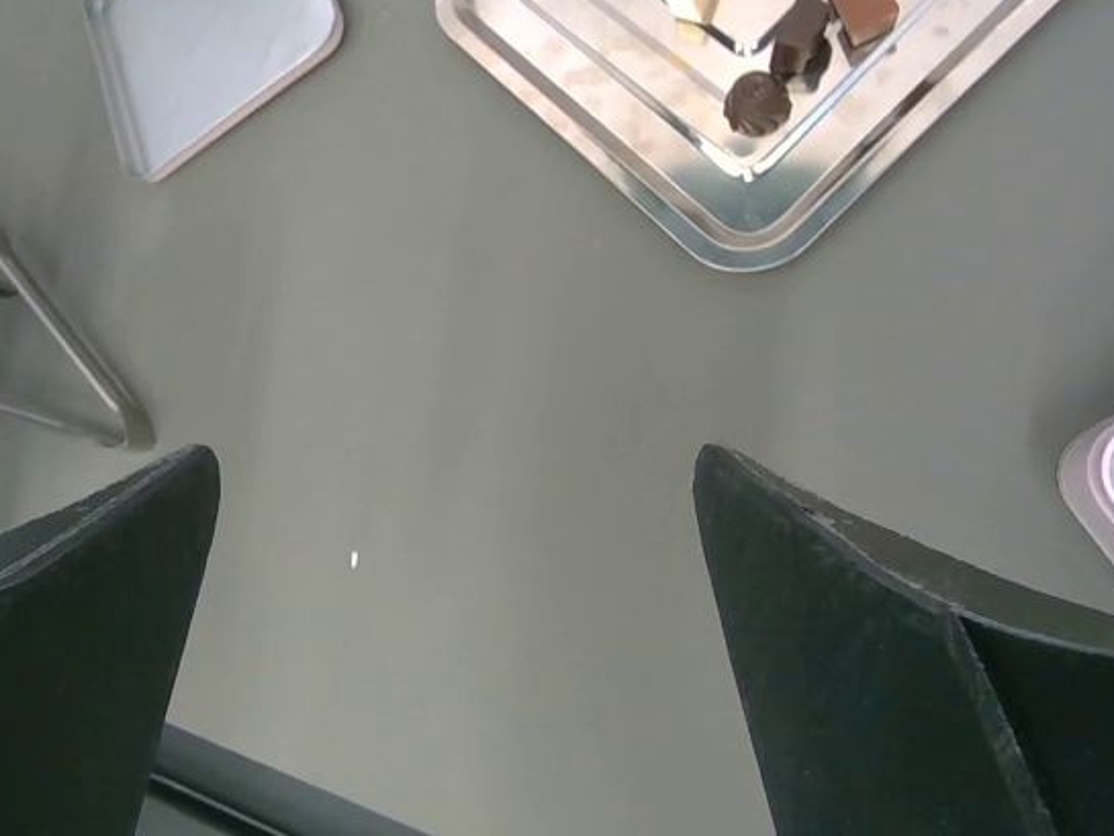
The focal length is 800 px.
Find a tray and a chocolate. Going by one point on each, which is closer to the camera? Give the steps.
Tray: at (213, 13), depth ~ 54.2 cm
Chocolate: at (757, 105), depth ~ 35.9 cm
Compare the depths: 35.9 < 54.2
Closer: chocolate
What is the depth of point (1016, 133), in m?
0.33
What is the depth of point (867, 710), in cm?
8.7
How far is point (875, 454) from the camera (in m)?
0.33
